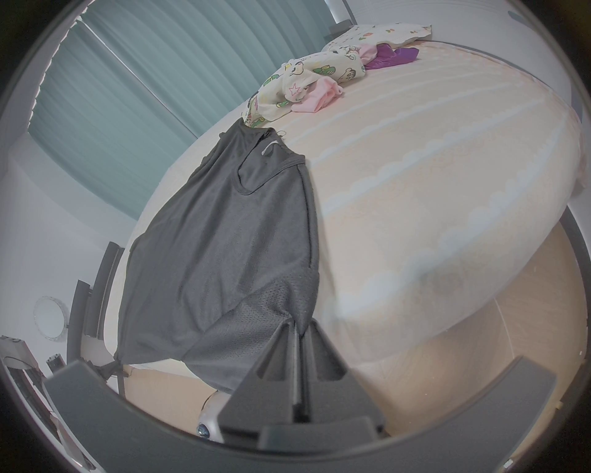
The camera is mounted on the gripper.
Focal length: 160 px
### closest to cam between the spot at pixel (211, 207) and the spot at pixel (240, 216)?
The spot at pixel (240, 216)

### closest to cam between the spot at pixel (273, 223) and the spot at pixel (431, 215)?
The spot at pixel (431, 215)

### closest to cam between the spot at pixel (430, 285) and the spot at pixel (425, 164)?
The spot at pixel (430, 285)

### What distance is the spot at pixel (248, 261) from the camera at in cm?
13.2 cm

